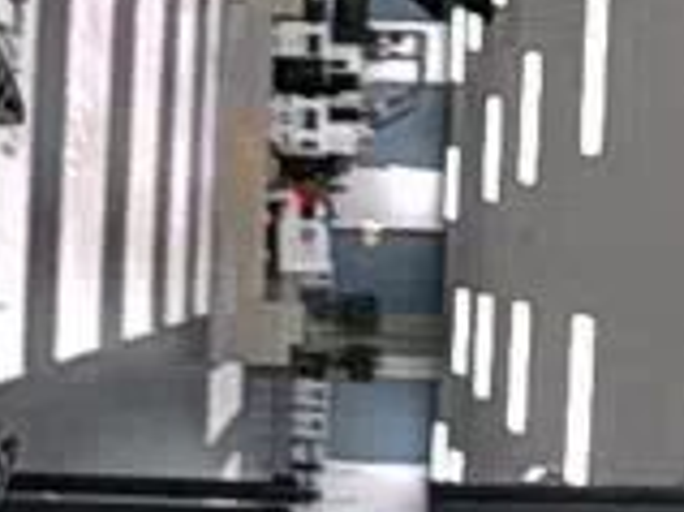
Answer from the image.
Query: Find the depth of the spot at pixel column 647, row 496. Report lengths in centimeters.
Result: Maybe 161.6 cm.
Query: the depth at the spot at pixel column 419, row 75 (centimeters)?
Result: Somewhere near 976.3 cm.
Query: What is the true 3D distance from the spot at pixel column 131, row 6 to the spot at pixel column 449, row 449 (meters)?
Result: That's roughly 6.404 m.
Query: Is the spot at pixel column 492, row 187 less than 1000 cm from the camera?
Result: yes
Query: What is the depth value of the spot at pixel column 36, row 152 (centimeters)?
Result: Looks like 283.4 cm.
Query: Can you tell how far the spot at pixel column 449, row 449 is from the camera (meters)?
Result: About 9.237 m.
